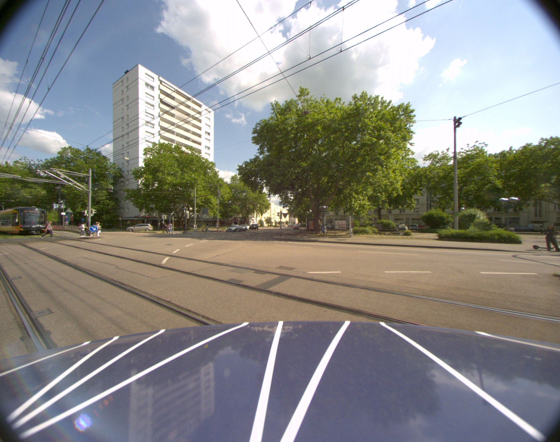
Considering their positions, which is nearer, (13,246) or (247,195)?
(13,246)

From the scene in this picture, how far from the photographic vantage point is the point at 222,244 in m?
15.2

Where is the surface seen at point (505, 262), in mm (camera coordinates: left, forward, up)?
(-10766, 9329, -1970)

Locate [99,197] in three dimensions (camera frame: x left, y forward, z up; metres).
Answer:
(47.55, 52.28, 6.23)

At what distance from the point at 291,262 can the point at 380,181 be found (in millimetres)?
19421

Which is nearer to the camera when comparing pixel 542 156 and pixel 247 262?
pixel 247 262

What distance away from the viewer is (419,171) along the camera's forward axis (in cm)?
4198

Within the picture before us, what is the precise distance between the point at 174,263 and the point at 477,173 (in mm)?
49822

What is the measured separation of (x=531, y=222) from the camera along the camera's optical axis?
4986cm

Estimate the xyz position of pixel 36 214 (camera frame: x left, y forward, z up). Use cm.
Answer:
(3098, 2524, 74)

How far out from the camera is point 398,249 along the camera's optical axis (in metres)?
14.7

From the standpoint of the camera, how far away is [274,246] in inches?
570

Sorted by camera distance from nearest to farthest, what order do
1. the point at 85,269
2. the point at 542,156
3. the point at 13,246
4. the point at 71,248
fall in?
the point at 85,269, the point at 71,248, the point at 13,246, the point at 542,156

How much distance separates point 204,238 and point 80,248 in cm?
967

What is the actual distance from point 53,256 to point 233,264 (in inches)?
390

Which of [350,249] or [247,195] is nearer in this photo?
[350,249]

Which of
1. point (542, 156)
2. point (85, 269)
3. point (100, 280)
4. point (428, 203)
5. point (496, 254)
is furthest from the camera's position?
point (428, 203)

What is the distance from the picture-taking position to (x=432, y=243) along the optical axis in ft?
55.3

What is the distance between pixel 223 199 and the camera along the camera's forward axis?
63.7 m

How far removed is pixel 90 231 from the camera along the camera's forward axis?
23295 mm

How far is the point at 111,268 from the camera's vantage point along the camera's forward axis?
7.21m

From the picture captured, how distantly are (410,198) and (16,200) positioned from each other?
96.4 m

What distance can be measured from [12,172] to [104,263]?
75.7 meters
